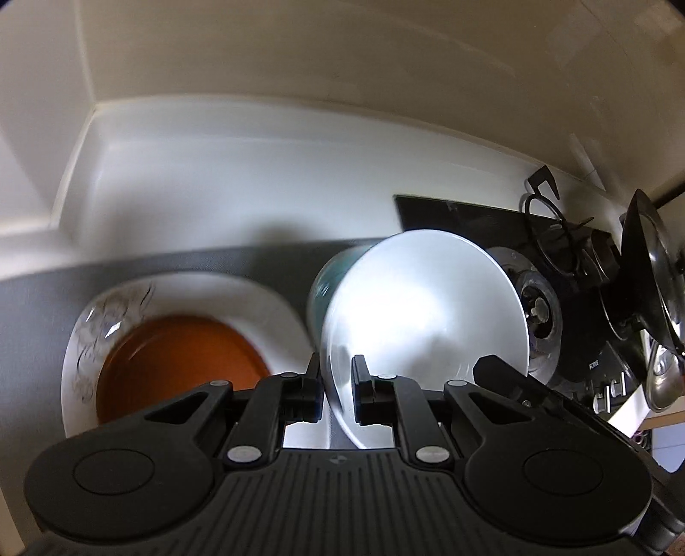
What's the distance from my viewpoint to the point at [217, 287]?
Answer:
23.5 centimeters
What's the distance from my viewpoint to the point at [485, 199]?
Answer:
44.7 centimeters
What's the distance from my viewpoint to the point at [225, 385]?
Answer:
9.0 centimeters
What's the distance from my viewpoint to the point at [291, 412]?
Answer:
10.0 centimeters
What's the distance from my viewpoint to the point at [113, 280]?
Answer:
23.0 centimeters
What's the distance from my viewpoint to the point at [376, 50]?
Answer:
25.9 centimeters
